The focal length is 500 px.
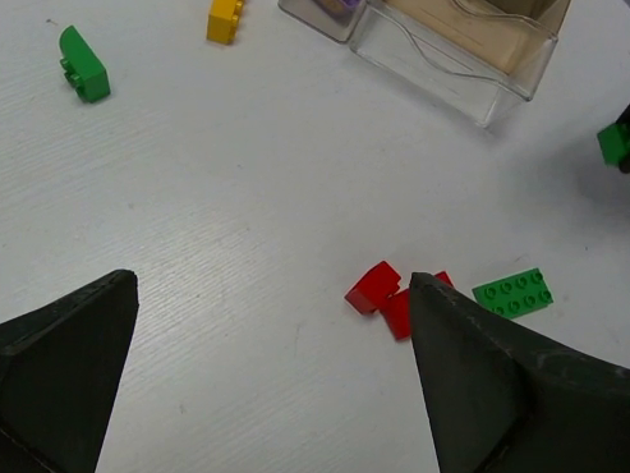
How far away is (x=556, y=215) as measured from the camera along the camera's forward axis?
47.1 cm

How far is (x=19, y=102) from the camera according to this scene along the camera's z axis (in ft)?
1.225

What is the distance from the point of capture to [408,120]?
1.520ft

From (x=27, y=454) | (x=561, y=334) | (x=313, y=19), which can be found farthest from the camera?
(x=313, y=19)

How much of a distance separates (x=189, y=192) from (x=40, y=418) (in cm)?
30.7

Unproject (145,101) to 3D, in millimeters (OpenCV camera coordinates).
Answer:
(-139, -110, 401)

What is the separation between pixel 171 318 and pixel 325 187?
162mm

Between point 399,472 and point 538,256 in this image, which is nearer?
point 399,472

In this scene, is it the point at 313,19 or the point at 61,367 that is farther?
the point at 313,19

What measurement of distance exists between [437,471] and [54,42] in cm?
44.8

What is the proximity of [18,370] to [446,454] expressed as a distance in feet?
0.298

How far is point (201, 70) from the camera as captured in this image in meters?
0.424

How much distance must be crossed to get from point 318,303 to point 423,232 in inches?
4.45

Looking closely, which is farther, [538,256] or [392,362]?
[538,256]

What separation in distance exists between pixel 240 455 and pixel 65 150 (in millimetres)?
258

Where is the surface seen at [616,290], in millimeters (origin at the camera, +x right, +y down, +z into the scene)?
(269, 48, 461)

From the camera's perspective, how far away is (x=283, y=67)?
447 mm

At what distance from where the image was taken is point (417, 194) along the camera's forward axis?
0.440 metres

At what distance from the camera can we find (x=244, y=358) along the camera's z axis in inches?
14.14

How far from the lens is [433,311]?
12.4 cm

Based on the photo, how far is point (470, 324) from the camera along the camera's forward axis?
0.101 metres

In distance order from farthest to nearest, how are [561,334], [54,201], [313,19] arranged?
[313,19] > [561,334] > [54,201]

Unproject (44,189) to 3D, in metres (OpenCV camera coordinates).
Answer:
(-0.200, -0.034, 0.358)
